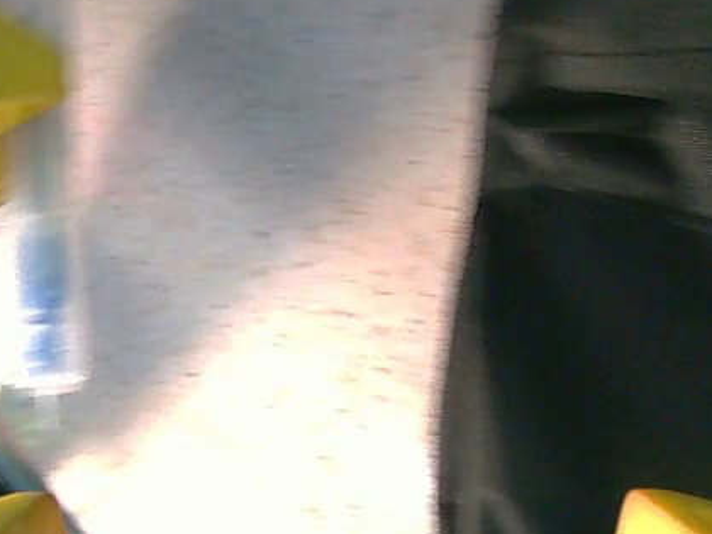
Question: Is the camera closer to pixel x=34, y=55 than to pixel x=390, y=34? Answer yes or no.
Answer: yes

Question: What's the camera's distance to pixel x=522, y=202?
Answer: 18.5 centimetres

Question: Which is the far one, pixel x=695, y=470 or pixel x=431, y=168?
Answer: pixel x=431, y=168

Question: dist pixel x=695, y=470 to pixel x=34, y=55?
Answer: 19.5 centimetres

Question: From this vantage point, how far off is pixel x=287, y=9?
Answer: 29.3 centimetres

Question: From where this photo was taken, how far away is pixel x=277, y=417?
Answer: 27.9 centimetres

